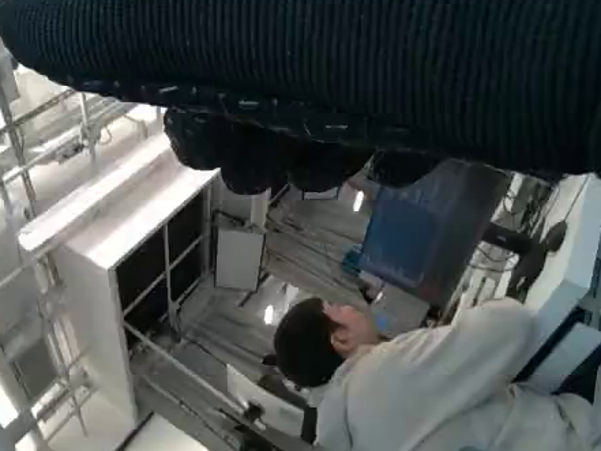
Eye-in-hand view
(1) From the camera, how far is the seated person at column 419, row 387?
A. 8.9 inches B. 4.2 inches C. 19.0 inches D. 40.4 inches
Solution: D
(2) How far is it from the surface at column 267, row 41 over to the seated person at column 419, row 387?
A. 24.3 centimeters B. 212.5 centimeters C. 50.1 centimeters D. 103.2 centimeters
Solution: D
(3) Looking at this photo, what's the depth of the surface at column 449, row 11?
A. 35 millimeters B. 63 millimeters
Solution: B
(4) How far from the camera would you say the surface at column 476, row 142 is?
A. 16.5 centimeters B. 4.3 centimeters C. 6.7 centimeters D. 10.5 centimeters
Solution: C
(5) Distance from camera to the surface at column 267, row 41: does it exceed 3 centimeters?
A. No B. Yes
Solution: B
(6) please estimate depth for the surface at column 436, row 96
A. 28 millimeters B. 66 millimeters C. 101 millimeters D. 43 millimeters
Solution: B
